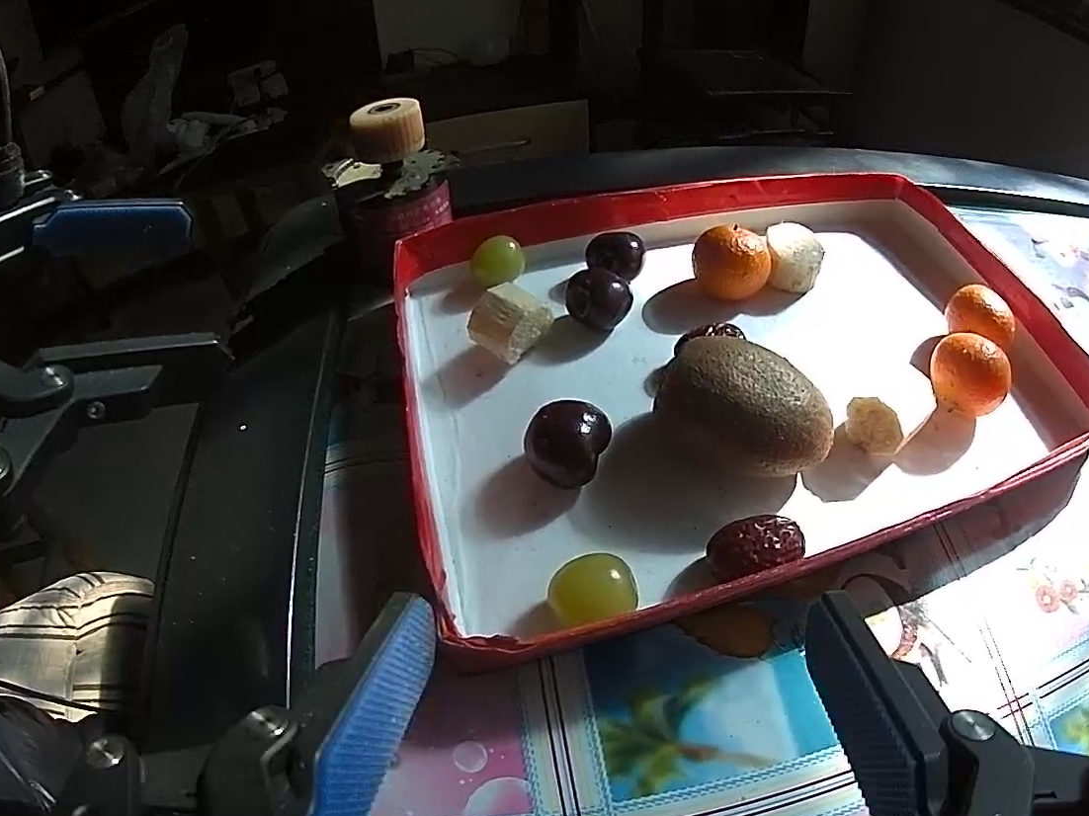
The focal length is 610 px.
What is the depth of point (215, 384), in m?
0.12
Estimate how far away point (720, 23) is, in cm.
137.9
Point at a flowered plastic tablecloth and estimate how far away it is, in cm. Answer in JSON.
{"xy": [722, 782], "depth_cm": 15.2}
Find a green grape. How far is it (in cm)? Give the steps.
Location: (591, 588)
Edge pixels: (547, 598), (635, 578)
Span in the image = √((635 − 547)² + (598 − 578)²) = 90 px
Actual span ≈ 2.6 cm
Depth = focal length × actual span ÷ span in the image = 610 × 2.6 ÷ 90 = 17.6 cm
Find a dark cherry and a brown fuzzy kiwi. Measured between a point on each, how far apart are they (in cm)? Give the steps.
Dark cherry: at (567, 443), depth ≈ 19.5 cm
Brown fuzzy kiwi: at (746, 408), depth ≈ 18.7 cm
Gap across the image ≈ 5.7 cm
Depth gap = 19.5 − 18.7 = 0.8 cm
Distance = √(gap across the image² + depth gap²) = √(5.7² + 0.8²) = 5.8 cm
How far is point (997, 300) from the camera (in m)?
0.23
